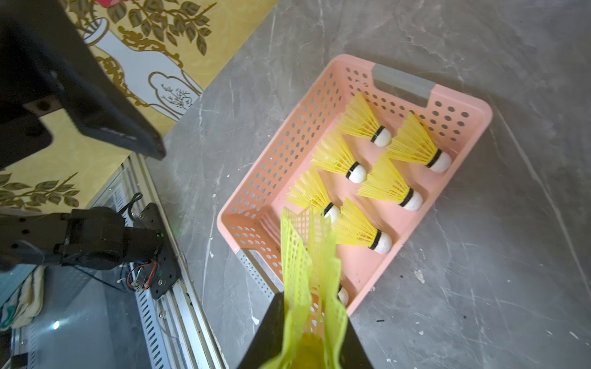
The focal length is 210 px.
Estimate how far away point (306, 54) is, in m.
0.454
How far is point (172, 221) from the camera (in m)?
0.464
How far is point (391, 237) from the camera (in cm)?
28.2
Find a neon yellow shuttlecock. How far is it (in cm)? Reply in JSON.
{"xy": [358, 122], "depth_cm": 30.6}
